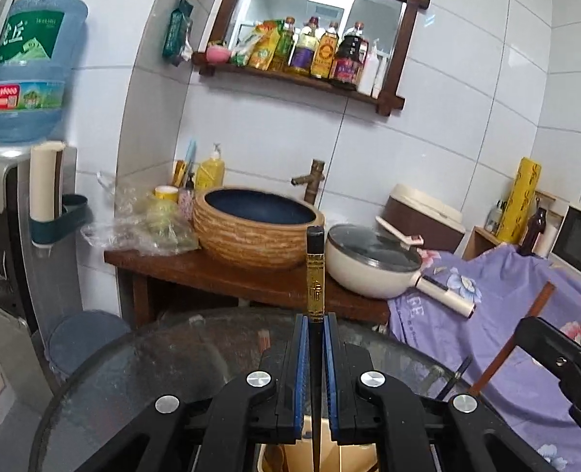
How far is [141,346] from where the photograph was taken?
45.0 cm

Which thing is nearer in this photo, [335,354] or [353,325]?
[335,354]

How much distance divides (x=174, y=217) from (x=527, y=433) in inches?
43.82

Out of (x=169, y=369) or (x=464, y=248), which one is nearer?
(x=169, y=369)

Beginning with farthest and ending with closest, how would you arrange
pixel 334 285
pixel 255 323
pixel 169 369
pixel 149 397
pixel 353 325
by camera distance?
pixel 334 285, pixel 353 325, pixel 255 323, pixel 169 369, pixel 149 397

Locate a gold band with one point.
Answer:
(315, 277)

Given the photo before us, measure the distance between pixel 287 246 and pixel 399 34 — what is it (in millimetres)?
875

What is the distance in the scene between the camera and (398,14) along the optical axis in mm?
853

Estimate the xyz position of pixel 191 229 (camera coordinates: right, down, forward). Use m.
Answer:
(-0.284, -0.020, 0.821)

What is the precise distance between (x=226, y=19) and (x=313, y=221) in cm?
81.5

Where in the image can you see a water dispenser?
[3, 229]

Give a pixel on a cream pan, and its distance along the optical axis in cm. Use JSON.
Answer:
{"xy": [374, 266], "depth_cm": 71.0}

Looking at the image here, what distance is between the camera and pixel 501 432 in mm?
45

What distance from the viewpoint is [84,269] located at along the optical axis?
31.36 inches

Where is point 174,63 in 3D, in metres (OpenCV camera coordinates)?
(-0.361, -0.518, 0.739)

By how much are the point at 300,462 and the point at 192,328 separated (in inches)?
14.01

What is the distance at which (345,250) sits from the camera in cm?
74.8

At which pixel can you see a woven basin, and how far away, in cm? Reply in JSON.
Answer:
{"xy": [257, 229], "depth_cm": 70.2}

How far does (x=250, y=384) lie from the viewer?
7.7cm

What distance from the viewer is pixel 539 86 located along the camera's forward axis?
877 mm

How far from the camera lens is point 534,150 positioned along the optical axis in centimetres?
97.1
